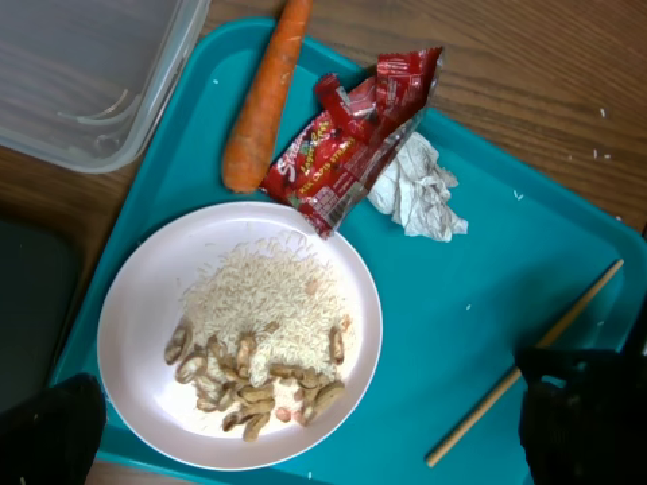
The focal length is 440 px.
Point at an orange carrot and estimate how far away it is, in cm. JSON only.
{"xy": [263, 100], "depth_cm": 25.7}
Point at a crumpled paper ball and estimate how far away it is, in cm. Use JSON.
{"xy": [422, 196], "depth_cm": 28.2}
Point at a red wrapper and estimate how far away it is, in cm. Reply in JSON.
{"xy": [345, 128], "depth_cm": 28.0}
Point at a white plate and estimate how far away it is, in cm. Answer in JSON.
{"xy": [138, 324], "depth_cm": 28.0}
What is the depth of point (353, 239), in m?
0.316
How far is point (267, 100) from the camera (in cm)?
25.7
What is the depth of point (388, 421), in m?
0.348
